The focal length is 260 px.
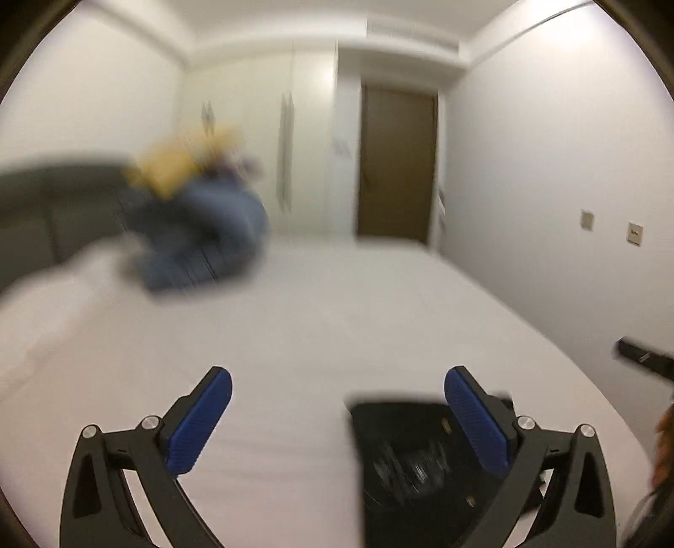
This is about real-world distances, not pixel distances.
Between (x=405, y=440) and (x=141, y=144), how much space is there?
254.4 cm

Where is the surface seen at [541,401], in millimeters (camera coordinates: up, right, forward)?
(-195, 361, 325)

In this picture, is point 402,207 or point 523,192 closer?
point 523,192

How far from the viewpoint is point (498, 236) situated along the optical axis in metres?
1.984

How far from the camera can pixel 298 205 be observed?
2.320 meters

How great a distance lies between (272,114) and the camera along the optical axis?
6.318 ft

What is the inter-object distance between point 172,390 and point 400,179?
3.147 meters

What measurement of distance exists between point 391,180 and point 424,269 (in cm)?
222.8

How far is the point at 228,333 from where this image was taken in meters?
0.537

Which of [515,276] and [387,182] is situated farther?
[387,182]

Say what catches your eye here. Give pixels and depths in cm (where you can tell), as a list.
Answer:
- brown door [396, 165]: 282.2 cm
- wall [560, 168]

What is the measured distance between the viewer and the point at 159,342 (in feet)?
1.558

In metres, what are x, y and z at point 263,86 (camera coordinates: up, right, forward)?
(1.899, -0.693, 1.786)

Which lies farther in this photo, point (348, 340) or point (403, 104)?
point (403, 104)

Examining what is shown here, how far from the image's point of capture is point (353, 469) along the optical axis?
10.17 inches

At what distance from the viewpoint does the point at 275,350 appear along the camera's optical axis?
1.612 ft

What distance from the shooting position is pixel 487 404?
78 mm

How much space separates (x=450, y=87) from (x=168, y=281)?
3.517 m
